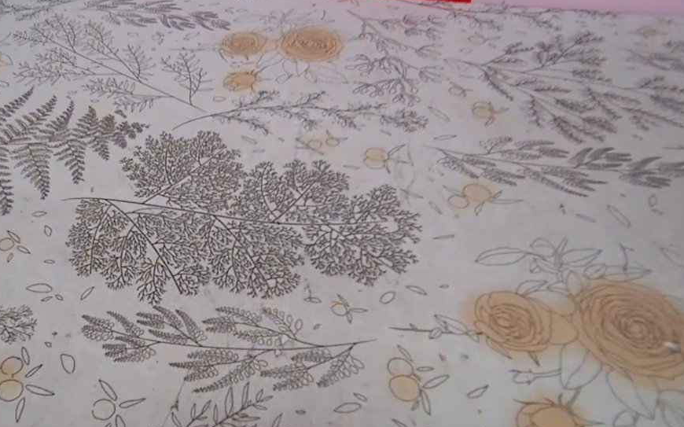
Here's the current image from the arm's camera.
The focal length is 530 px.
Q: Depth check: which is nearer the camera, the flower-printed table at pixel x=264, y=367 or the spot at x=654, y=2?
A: The flower-printed table at pixel x=264, y=367 is closer.
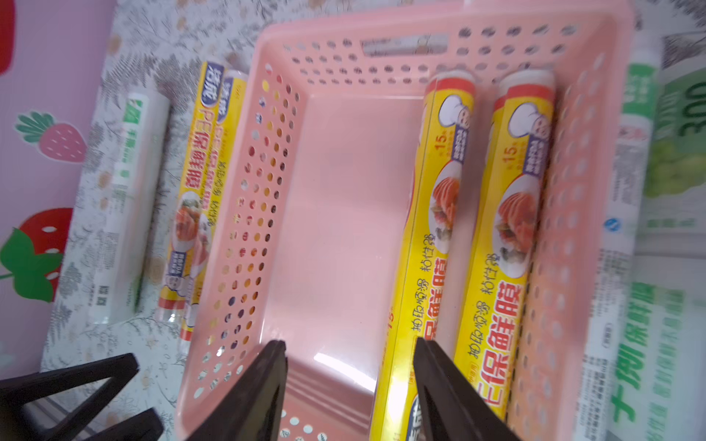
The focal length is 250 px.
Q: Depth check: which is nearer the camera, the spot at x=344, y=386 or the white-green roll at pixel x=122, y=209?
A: The spot at x=344, y=386 is closer.
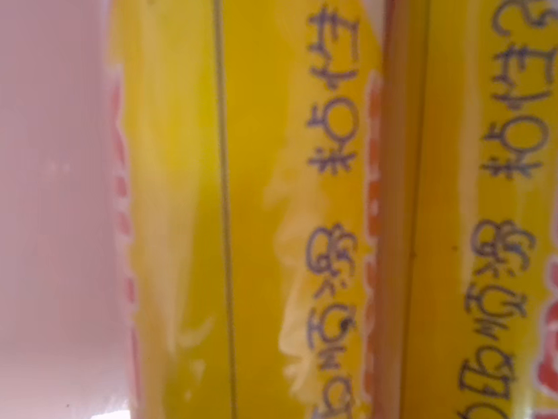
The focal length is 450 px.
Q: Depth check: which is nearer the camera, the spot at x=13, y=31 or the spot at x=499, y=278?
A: The spot at x=499, y=278 is closer.
